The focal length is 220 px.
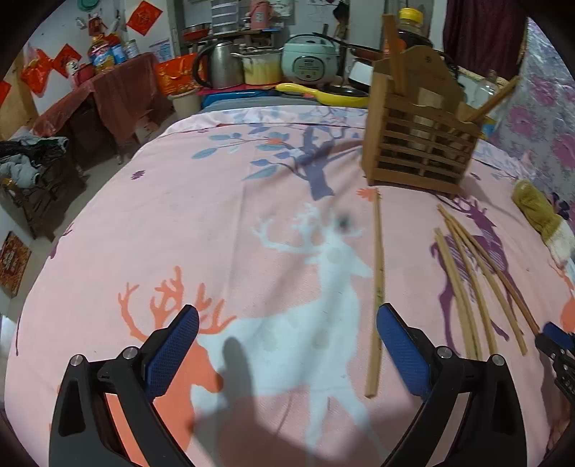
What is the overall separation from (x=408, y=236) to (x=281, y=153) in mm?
196

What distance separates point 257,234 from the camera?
0.636ft

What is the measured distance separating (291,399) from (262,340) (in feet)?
0.144

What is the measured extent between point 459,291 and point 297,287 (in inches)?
5.86

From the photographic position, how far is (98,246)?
7.12 inches

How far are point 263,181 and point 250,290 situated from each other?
0.446 ft

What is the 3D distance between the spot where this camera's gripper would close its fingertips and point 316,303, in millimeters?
31

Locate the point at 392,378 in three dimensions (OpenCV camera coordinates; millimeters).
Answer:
(69, 89, 116)

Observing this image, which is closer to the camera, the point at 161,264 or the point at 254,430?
the point at 254,430

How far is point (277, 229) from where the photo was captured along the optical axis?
19.8cm

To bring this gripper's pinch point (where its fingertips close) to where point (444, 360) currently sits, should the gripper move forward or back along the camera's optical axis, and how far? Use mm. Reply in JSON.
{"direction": "back", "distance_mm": 71}

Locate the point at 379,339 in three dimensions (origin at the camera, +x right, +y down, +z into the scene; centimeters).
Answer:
(6.3, 6.6, 13.5)

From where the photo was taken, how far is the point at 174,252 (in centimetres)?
17.9

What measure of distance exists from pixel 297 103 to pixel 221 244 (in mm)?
540

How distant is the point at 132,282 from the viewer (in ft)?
0.511

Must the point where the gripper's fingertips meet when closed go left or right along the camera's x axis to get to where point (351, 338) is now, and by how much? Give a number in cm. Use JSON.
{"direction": "right", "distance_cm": 4.3}

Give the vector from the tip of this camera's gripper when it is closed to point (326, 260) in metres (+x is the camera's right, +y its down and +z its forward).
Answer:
(0.031, -0.022, 0.047)

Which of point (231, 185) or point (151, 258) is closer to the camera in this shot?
point (151, 258)

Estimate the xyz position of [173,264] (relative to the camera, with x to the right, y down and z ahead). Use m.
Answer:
(-0.098, 0.017, 0.171)

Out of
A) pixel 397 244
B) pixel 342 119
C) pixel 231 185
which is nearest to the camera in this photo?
pixel 397 244

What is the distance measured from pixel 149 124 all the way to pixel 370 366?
2.120 meters

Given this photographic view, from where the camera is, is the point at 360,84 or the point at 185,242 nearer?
the point at 185,242

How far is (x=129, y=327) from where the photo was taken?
13.0cm

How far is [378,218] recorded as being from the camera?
0.213 m

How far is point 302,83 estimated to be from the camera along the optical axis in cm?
66.8

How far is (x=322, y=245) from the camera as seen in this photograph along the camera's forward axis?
7.39 inches

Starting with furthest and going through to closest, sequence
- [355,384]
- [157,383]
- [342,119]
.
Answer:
[342,119] > [355,384] > [157,383]
